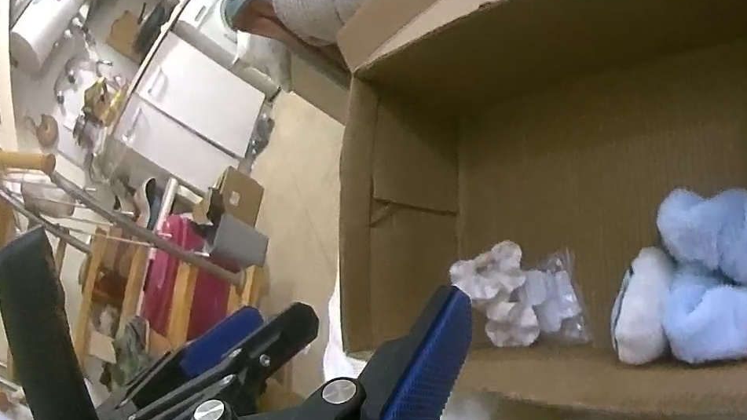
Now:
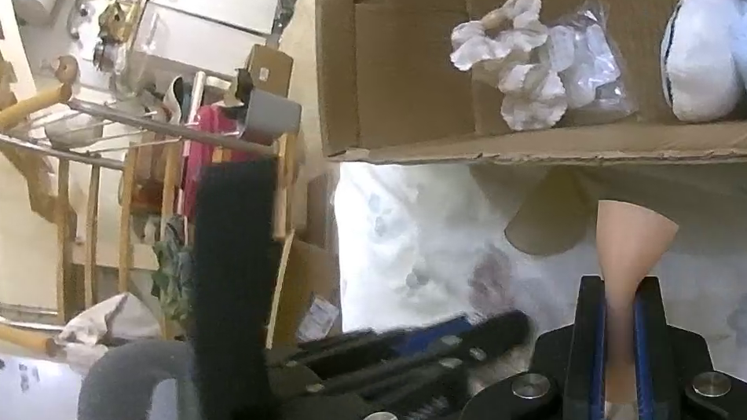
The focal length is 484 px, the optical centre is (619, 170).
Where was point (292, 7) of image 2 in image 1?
[267, 136]
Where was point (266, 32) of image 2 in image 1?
[240, 155]
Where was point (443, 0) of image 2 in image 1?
[439, 227]
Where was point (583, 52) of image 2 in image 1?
[552, 292]
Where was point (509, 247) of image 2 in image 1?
out of view
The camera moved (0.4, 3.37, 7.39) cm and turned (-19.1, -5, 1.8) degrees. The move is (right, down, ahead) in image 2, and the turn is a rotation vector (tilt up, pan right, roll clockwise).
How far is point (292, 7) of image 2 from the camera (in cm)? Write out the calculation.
Match in image 1: (267, 136)
Lens distortion: too large to triangulate
Depth ≈ 204.2 cm
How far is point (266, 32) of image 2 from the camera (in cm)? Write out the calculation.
Match in image 1: (240, 155)
Lens distortion: too large to triangulate
Depth ≈ 203.7 cm
